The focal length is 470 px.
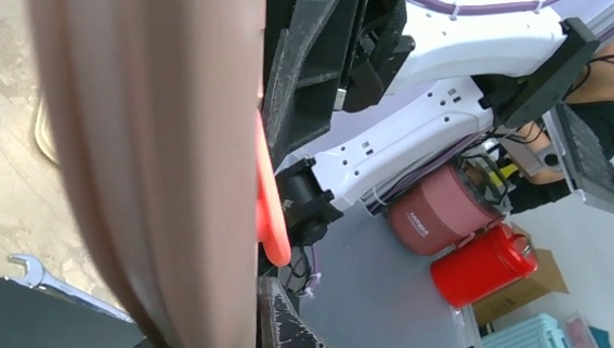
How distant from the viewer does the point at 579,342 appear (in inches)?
90.61

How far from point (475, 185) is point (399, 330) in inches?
12.19

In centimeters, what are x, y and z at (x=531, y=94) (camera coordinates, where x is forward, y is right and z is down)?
(46.5, 21.1, -7.4)

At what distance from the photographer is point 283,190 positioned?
54.2 centimetres

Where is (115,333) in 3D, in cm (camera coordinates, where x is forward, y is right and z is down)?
(40.0, -17.4, 14.5)

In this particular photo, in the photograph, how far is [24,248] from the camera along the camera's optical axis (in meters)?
0.41

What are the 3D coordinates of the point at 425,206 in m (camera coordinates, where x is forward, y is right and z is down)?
(0.893, 0.220, 0.062)

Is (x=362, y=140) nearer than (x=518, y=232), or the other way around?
(x=362, y=140)

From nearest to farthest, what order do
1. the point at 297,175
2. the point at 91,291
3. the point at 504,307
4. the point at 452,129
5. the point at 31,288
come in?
the point at 31,288 < the point at 91,291 < the point at 452,129 < the point at 297,175 < the point at 504,307

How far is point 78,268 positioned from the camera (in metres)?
0.44

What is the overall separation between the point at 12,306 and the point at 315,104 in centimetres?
31.5

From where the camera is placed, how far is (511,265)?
870 mm

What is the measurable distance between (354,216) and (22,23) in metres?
0.61

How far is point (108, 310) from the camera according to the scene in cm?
41.9

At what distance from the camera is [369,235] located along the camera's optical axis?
34.69 inches

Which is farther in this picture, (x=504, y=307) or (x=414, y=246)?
(x=504, y=307)

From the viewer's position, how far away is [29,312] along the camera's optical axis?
35.8 centimetres

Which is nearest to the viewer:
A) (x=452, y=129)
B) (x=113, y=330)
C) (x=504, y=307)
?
(x=113, y=330)

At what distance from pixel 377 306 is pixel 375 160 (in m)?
0.33

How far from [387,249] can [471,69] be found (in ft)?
1.75

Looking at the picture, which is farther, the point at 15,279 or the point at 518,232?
the point at 518,232

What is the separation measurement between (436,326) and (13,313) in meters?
0.71

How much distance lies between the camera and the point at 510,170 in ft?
3.31
